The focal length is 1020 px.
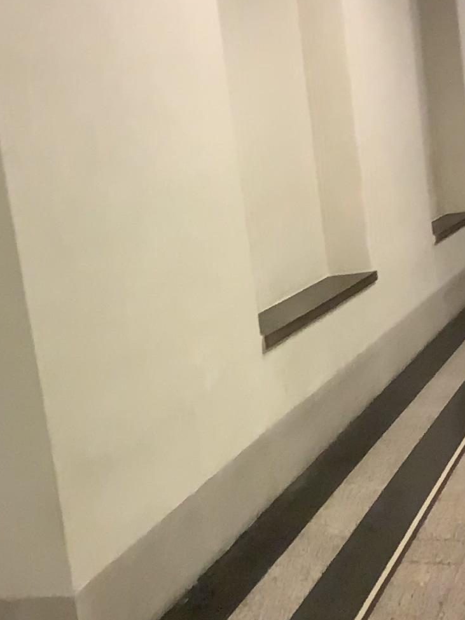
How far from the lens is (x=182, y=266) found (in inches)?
146

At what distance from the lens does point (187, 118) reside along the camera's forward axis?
3.82 meters

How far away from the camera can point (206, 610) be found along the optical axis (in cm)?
333

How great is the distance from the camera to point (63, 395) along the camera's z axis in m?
2.96

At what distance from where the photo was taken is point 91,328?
3114mm

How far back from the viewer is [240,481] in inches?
159

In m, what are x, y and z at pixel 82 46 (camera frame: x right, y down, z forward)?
(-0.47, -0.82, 3.14)

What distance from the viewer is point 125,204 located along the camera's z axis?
3.34 metres

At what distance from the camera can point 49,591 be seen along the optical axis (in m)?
2.91

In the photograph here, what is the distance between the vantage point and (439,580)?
3324 millimetres
